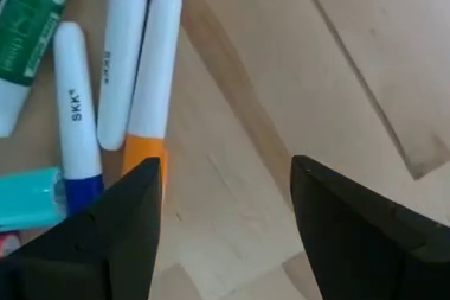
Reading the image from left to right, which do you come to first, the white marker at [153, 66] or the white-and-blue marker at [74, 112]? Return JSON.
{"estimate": "the white-and-blue marker"}
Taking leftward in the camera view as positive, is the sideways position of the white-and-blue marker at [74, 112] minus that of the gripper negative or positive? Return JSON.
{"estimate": "positive"}
